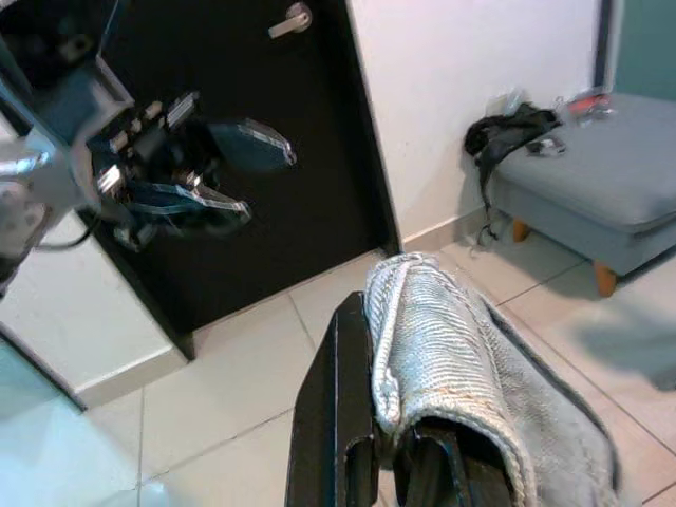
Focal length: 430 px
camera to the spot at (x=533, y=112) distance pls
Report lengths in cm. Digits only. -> 122.5
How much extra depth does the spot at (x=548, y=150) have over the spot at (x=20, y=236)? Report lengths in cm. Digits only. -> 82.9
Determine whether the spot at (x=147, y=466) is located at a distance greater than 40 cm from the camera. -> Yes.
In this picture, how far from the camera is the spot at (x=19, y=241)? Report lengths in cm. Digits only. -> 29.2
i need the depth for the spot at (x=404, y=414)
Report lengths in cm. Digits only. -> 7.0
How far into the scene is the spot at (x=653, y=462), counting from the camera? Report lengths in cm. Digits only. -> 86.2
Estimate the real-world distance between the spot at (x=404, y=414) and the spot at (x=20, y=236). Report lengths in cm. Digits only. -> 31.7
